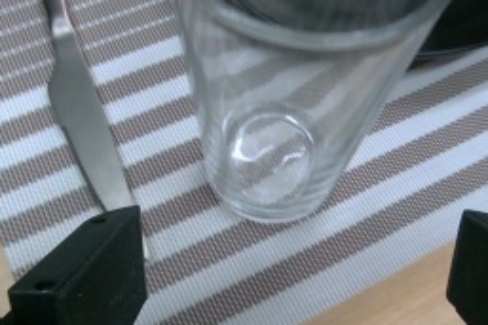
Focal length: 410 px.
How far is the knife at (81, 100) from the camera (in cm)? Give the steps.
Actual size ≈ 2.1 cm
Edges: (53, 111), (98, 95)
Apparent size = sqrt((98 - 53)^2 + (111 - 95)^2) = 48 px
Distance = focal length * actual size / apparent size = 410 * 2.1 / 48 = 17.9 cm
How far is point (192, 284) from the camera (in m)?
0.167
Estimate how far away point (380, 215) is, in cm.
18.0
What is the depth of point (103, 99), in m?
0.191
